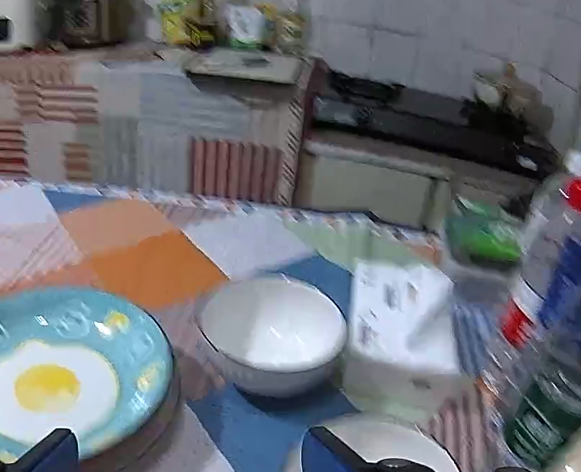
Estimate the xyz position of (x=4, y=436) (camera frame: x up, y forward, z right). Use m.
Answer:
(-0.139, 0.321, -0.200)

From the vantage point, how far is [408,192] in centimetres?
142.6

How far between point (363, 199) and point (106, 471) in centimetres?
121.5

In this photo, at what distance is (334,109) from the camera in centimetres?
142.8

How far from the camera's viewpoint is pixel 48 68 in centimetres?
135.1

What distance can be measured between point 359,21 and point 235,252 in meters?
1.28

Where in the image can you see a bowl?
[397,446]

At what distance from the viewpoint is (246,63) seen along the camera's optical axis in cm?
142.3

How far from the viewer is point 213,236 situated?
63.6cm

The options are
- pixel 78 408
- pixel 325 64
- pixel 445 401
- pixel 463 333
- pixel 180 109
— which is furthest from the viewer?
pixel 325 64

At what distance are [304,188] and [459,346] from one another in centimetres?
98.4

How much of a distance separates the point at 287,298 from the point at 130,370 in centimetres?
14.8

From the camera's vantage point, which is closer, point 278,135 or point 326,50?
point 278,135

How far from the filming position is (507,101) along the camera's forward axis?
4.698 ft

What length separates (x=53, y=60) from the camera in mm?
1404

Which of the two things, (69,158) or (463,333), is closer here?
(463,333)

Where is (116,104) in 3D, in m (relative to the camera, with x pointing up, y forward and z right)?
(0.371, 1.386, -0.459)

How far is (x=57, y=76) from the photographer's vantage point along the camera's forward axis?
1358mm
